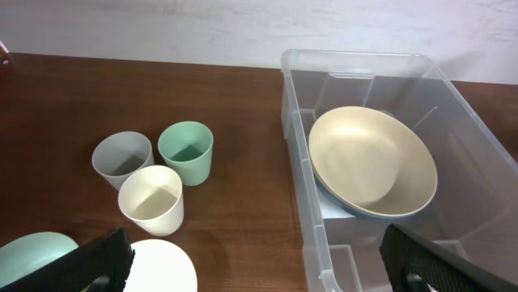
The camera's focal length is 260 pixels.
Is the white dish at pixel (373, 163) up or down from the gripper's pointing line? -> You'd move down.
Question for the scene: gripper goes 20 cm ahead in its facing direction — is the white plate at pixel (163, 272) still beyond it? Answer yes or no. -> No
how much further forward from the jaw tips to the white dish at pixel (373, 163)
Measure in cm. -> Approx. 33.8 cm.
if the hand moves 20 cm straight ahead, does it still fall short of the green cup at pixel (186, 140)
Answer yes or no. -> Yes
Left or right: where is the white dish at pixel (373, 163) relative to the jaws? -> I'm going with right.
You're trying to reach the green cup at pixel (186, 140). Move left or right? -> It's left for the green cup at pixel (186, 140).
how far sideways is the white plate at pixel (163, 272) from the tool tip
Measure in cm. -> Around 12.2 cm to the left.
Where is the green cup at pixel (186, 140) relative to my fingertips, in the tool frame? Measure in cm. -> Shift 11.6 cm to the left, 10.4 cm down and 31.0 cm forward.
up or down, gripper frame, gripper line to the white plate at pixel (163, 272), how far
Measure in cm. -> Moving 21.6 cm down aligns it.
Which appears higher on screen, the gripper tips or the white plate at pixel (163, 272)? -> In the 2D image, the gripper tips appear higher than the white plate at pixel (163, 272).
